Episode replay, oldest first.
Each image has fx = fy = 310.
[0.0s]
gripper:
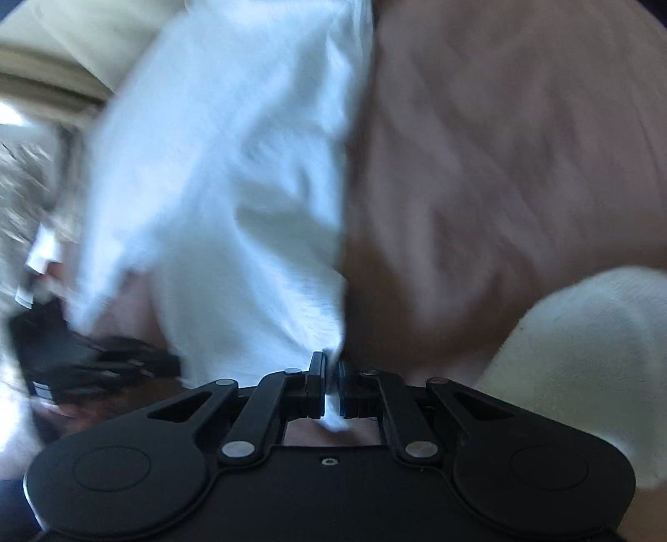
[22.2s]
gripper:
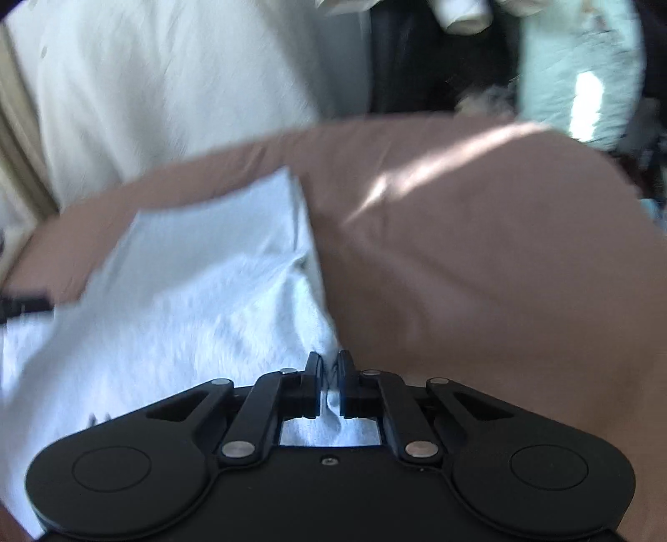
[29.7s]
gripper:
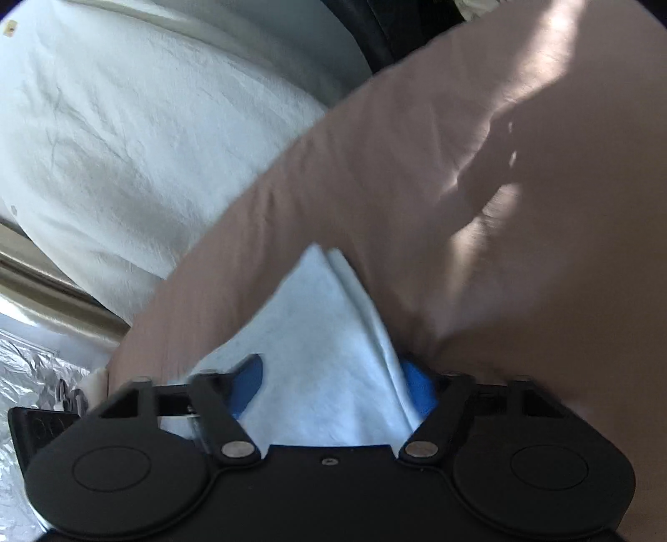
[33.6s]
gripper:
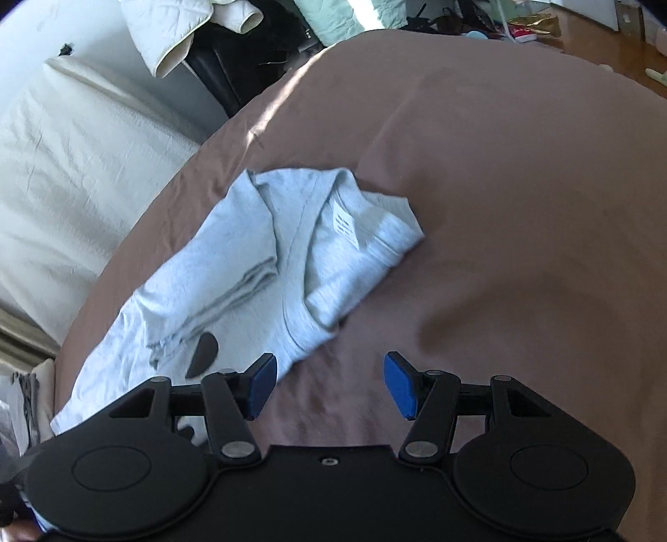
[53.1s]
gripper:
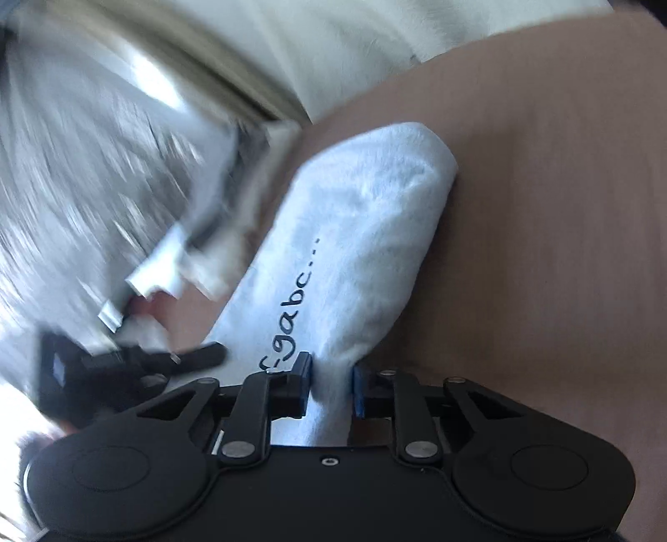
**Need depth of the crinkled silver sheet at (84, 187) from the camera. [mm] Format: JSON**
{"estimate_mm": 734}

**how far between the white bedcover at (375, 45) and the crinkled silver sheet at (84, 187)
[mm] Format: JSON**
{"estimate_mm": 943}

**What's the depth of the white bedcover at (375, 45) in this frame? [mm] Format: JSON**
{"estimate_mm": 528}

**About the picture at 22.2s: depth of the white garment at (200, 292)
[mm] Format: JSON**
{"estimate_mm": 224}

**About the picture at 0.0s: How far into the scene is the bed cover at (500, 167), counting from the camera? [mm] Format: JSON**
{"estimate_mm": 124}

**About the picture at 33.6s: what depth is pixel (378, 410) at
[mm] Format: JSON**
{"estimate_mm": 177}

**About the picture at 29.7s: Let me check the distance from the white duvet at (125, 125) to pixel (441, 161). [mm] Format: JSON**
{"estimate_mm": 535}

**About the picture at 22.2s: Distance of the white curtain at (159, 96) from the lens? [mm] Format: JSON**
{"estimate_mm": 506}

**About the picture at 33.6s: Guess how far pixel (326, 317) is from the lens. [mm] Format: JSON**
{"estimate_mm": 209}

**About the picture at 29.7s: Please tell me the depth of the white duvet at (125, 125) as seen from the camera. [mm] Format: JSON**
{"estimate_mm": 403}

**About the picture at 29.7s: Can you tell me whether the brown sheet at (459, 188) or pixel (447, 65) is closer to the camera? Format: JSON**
{"estimate": "brown sheet at (459, 188)"}

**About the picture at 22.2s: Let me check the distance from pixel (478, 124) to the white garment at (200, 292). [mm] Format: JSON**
{"estimate_mm": 374}

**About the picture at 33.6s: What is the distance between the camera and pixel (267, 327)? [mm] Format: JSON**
{"estimate_mm": 239}

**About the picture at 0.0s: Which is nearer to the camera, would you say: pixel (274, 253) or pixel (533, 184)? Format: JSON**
{"estimate": "pixel (533, 184)"}

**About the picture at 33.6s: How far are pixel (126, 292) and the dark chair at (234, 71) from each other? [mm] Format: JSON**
{"estimate_mm": 683}

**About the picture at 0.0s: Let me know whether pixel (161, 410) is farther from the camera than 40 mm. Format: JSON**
{"estimate": true}

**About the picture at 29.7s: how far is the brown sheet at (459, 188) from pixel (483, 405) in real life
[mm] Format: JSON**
{"estimate_mm": 108}

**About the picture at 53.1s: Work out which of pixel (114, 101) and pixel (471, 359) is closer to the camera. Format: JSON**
{"estimate": "pixel (471, 359)"}

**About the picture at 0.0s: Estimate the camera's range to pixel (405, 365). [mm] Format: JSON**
{"estimate_mm": 146}

